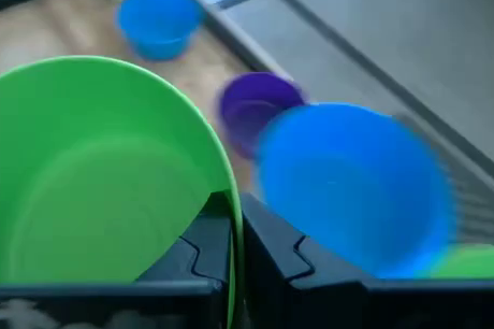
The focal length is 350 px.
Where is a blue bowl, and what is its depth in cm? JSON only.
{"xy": [353, 184], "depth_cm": 25.9}
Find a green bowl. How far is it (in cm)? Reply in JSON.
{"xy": [473, 261], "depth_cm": 19.1}
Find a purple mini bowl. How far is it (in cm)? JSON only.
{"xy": [258, 96], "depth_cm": 48.2}
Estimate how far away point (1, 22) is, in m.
0.55
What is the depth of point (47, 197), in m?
0.14
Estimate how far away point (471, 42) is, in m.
1.85
